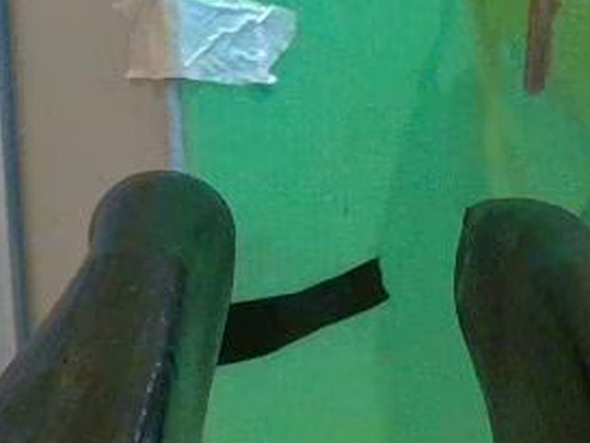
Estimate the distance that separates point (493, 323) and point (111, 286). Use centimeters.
3.9 cm

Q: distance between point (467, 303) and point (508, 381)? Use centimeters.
1.6 cm

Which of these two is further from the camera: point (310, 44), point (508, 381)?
point (310, 44)

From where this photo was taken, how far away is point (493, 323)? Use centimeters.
9.0 cm

